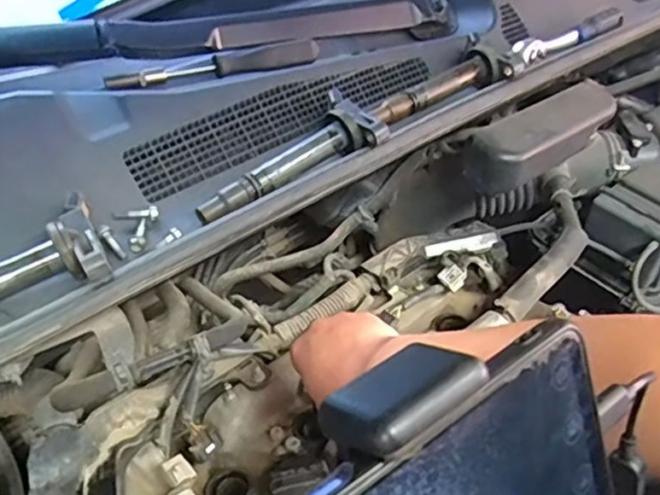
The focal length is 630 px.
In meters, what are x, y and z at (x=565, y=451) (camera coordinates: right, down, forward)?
(0.064, 0.055, 0.167)

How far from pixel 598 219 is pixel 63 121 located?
59.6 cm

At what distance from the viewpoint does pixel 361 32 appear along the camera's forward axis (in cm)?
66.4

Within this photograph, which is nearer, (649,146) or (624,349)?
(624,349)

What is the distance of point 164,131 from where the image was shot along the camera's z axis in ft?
1.70

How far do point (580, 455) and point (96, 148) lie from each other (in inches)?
16.87

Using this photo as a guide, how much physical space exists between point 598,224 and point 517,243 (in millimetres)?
135

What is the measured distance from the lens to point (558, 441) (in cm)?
16.5

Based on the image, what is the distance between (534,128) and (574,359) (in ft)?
1.95

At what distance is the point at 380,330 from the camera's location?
499 mm

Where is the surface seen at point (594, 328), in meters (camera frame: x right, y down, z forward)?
(0.148, 0.045, 0.347)

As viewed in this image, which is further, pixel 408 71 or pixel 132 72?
pixel 408 71

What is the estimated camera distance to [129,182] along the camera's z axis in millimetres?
496

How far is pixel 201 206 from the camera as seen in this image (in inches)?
19.06

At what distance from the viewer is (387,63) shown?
0.62 metres

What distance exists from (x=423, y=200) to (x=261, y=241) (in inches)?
11.04

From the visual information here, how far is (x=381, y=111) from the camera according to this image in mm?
577

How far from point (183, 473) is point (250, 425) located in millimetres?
91

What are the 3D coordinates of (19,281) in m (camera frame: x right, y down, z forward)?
(-0.204, 0.022, 0.427)

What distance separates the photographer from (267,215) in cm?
48.0

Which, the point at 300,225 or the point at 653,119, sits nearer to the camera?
the point at 653,119

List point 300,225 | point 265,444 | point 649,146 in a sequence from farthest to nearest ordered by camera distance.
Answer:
point 300,225 → point 649,146 → point 265,444

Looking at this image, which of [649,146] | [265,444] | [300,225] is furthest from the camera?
[300,225]
